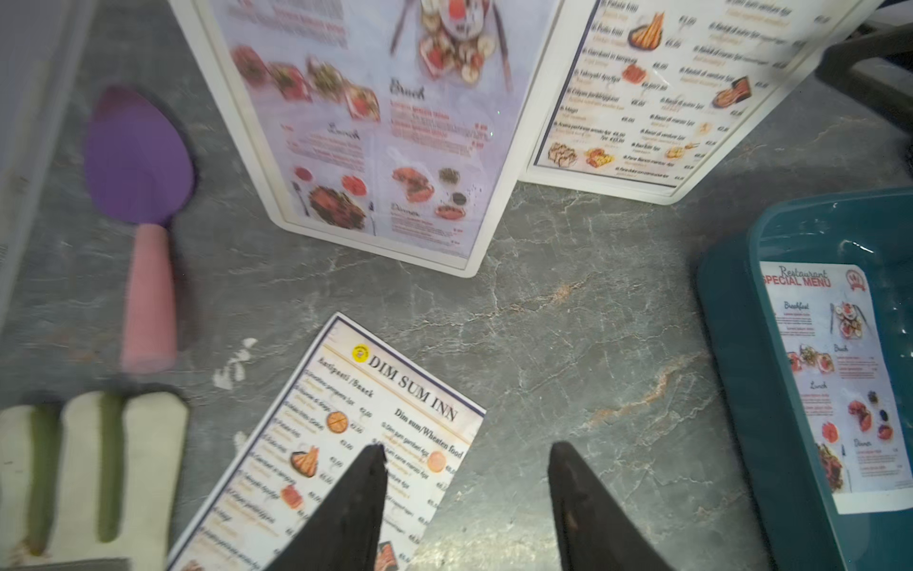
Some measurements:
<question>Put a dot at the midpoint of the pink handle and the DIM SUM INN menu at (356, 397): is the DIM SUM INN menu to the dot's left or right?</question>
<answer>right</answer>
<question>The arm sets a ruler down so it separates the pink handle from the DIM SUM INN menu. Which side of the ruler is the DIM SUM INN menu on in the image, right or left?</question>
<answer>right</answer>
